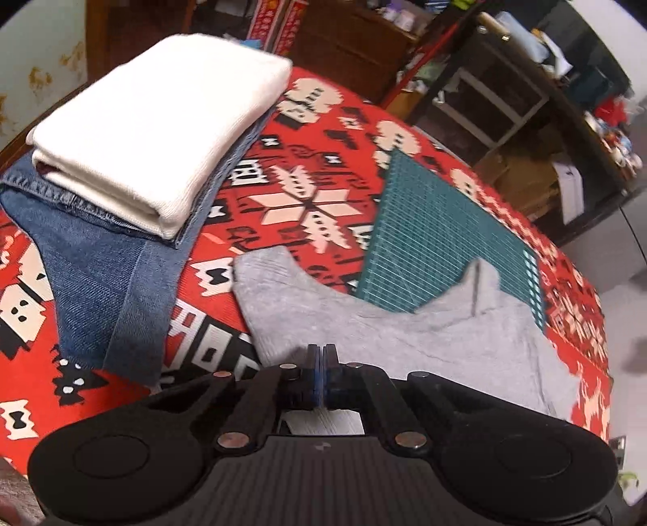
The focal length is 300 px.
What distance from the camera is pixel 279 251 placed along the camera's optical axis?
204 mm

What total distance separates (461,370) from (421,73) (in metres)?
1.217

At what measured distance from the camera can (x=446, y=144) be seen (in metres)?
1.412

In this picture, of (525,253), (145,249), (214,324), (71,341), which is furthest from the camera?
(525,253)

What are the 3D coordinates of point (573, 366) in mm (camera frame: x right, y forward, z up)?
(404, 346, -137)

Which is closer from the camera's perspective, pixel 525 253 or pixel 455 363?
pixel 455 363

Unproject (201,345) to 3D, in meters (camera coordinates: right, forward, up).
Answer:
(-0.079, 0.183, -0.042)

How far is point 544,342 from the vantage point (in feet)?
1.036

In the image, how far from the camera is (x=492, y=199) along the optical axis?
424 mm

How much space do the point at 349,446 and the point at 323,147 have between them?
0.307 m

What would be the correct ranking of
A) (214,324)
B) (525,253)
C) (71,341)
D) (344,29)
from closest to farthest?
(71,341)
(214,324)
(525,253)
(344,29)

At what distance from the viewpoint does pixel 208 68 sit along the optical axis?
192 mm

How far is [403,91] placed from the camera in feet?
3.448

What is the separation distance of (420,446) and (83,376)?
19.6 cm

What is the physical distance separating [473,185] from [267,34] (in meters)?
1.411

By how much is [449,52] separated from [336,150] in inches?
40.46

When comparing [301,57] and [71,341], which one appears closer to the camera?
[71,341]

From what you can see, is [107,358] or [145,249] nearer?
[107,358]

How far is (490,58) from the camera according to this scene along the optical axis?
3.058 feet

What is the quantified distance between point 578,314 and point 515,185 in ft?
3.231

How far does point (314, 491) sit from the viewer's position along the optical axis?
0.044 meters

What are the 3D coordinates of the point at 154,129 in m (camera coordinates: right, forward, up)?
(-0.109, 0.153, 0.098)

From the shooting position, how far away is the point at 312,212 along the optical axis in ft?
0.858
